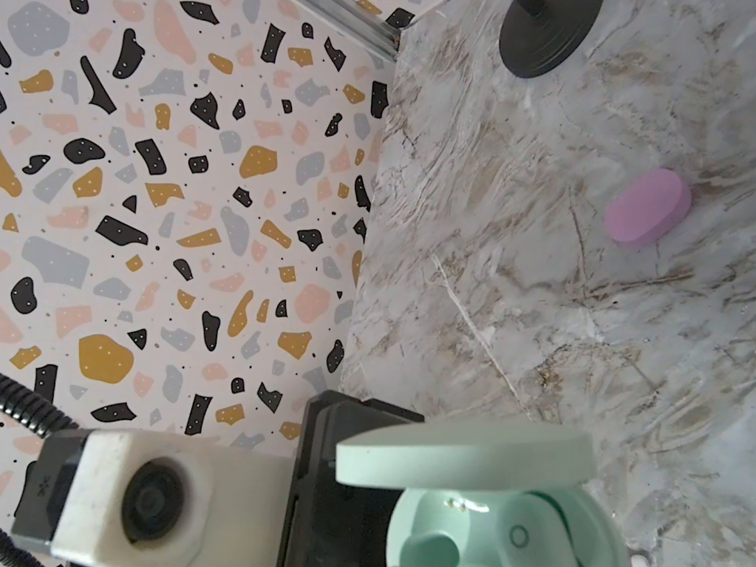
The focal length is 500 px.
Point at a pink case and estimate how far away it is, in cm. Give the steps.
Pixel: (649, 208)
Endpoints: (628, 187), (666, 231)
Size in pixels = sqrt((666 - 628)^2 + (231 - 187)^2) = 58 px
True size ≈ 4.3 cm
Distance = focal length * true size / size in pixels = 500 * 4.3 / 58 = 37.1 cm
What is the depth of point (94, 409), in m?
0.613
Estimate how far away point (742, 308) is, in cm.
33.6
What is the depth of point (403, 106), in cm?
72.3
